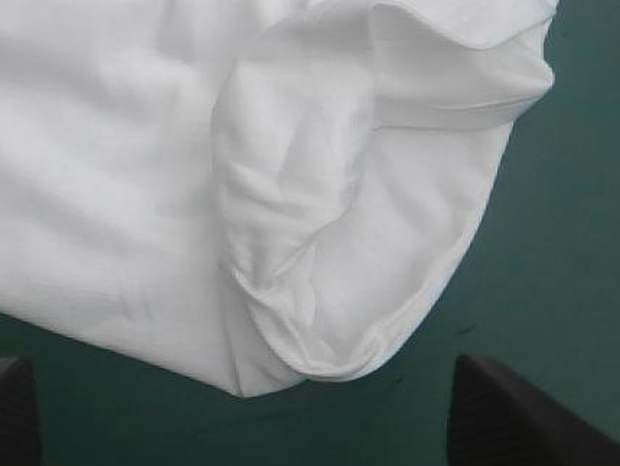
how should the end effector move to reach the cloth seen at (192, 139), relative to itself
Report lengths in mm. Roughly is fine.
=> Left: 17 mm, then up: 3 mm, then forward: 174 mm
